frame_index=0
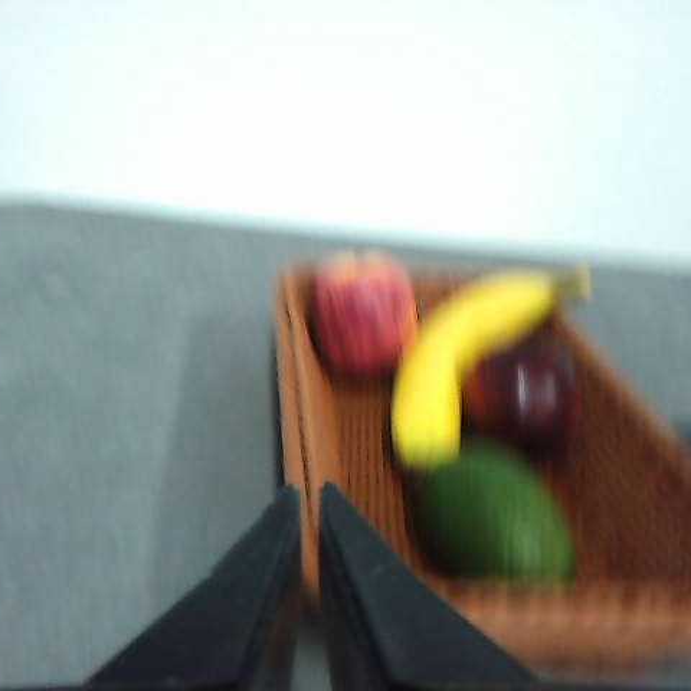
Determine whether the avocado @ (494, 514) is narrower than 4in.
yep
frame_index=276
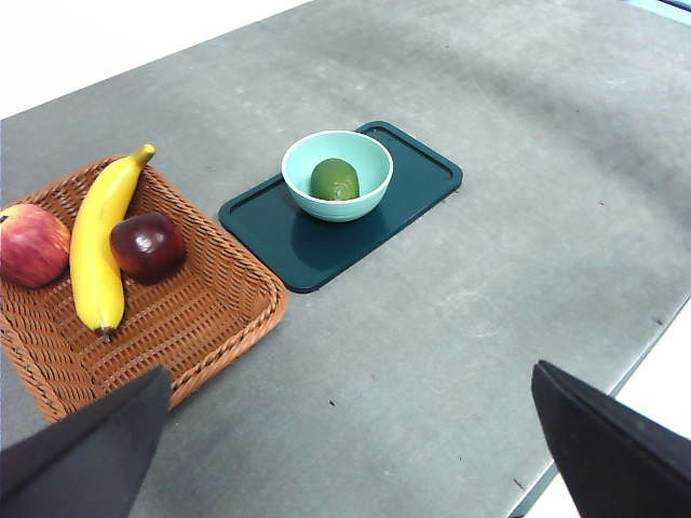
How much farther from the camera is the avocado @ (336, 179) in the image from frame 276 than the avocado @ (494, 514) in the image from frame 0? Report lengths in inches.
8.8in
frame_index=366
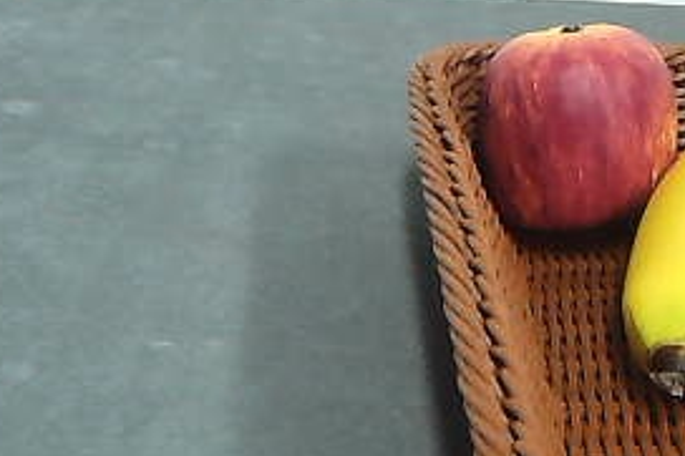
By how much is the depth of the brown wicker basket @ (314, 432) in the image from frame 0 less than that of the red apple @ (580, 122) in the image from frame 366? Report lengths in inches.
2.1in
